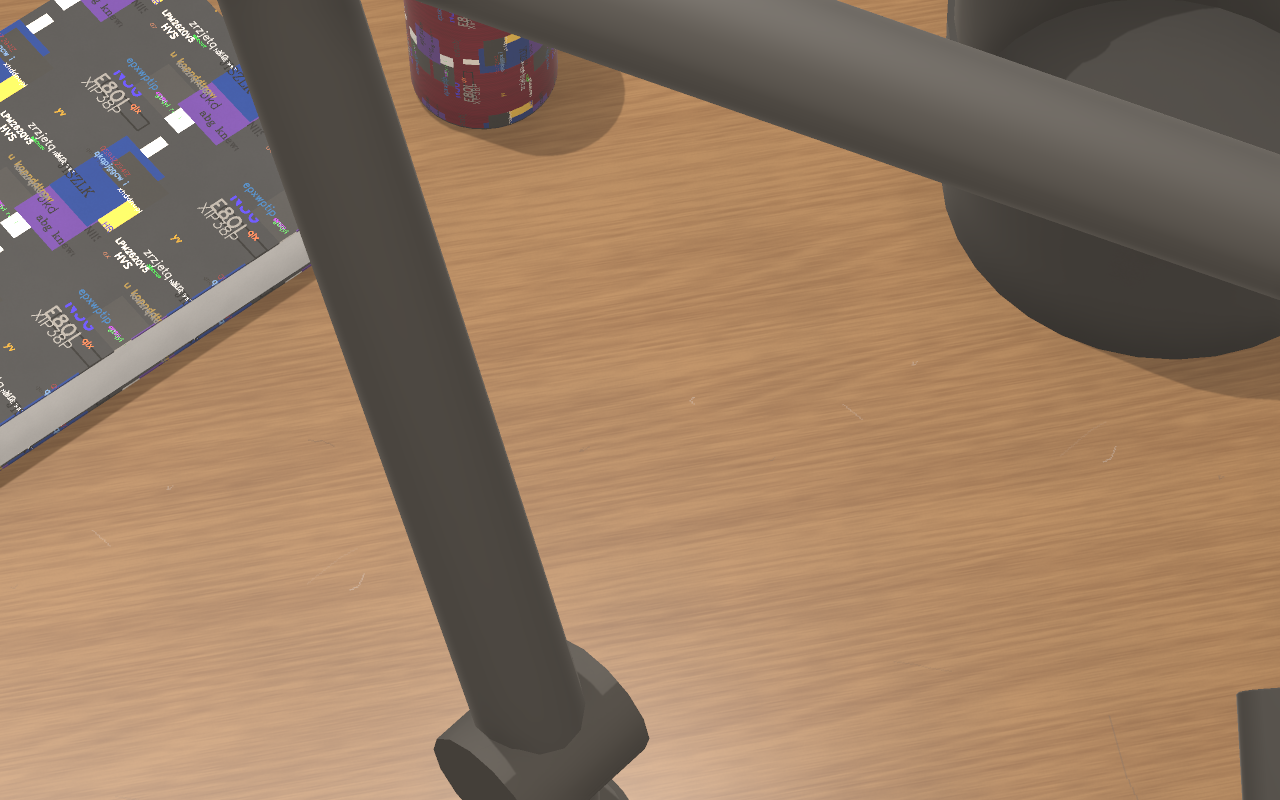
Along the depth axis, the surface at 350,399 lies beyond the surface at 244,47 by 0.5m.
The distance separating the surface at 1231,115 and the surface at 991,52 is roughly 0.1m.
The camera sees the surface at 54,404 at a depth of 1.8m.
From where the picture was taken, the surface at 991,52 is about 1.9m away.
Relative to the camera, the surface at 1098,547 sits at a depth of 1.8m.
